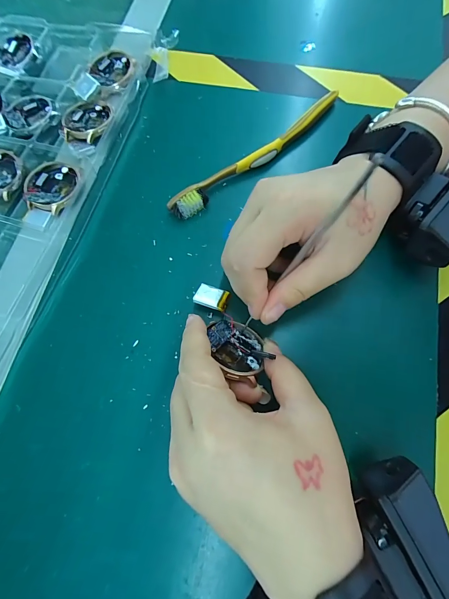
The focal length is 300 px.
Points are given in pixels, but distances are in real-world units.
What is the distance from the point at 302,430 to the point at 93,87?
12.21 inches

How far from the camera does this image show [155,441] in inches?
7.50

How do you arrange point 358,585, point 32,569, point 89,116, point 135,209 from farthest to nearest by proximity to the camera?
point 89,116 > point 135,209 > point 32,569 > point 358,585

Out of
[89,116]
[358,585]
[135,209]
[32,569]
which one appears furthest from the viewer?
[89,116]

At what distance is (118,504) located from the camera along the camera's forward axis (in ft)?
0.591

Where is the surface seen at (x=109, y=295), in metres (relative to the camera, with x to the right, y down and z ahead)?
(-0.085, -0.003, 0.222)

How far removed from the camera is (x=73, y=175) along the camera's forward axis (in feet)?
0.823

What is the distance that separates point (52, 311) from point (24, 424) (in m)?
0.077

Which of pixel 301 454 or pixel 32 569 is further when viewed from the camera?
pixel 32 569

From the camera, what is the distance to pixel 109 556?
0.173 meters

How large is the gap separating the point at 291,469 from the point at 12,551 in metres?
0.176

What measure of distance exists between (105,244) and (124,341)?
0.262ft

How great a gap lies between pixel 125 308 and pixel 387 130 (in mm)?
211

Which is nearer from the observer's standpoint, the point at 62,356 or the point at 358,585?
the point at 358,585

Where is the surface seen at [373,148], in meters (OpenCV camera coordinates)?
(0.094, -0.095, 0.188)

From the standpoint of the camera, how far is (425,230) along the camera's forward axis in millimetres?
186

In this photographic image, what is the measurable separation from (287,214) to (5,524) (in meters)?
0.243

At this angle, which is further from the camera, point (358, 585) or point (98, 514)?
point (98, 514)

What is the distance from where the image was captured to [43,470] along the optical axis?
188mm

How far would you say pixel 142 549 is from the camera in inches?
6.82

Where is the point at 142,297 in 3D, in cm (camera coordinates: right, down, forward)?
(-6.0, -0.2, 22.1)

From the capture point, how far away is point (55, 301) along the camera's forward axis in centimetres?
22.2

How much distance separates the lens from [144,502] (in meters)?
0.182
